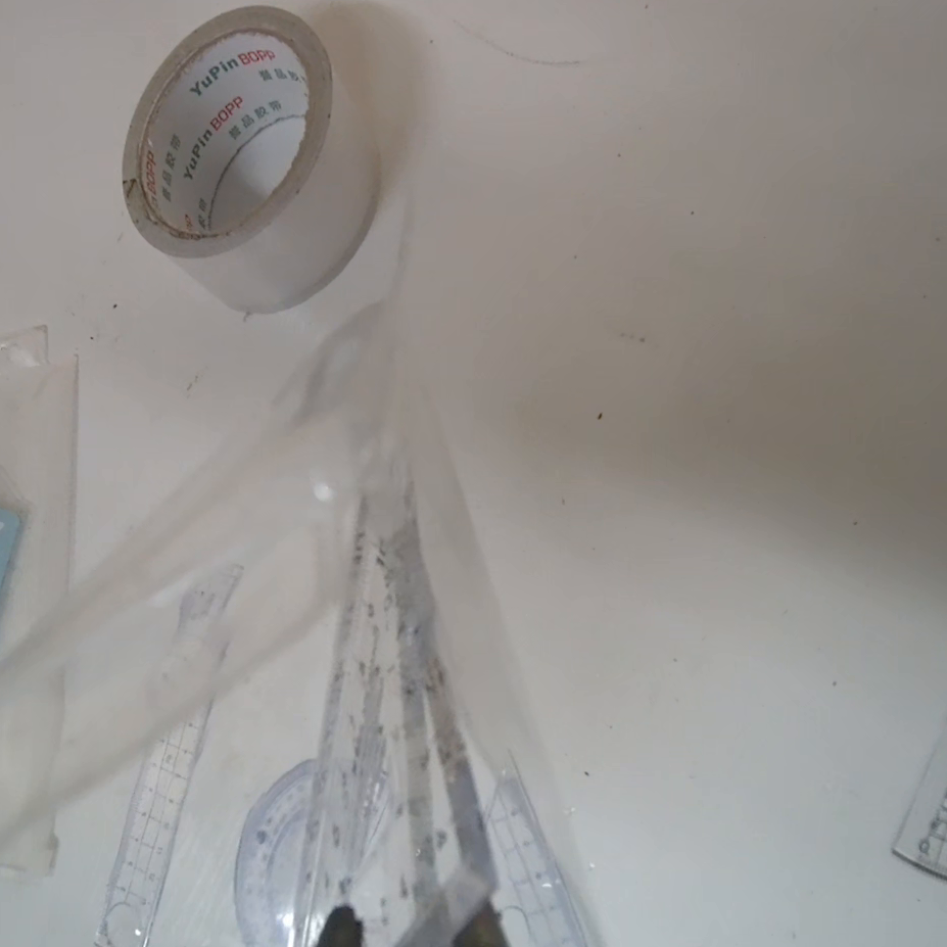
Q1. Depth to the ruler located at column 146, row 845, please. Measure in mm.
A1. Approx. 289 millimetres

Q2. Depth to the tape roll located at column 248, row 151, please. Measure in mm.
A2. Approx. 314 millimetres

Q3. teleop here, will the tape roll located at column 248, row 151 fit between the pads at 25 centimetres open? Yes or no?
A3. Yes

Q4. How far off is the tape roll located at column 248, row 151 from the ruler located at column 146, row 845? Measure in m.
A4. Approx. 0.290 metres

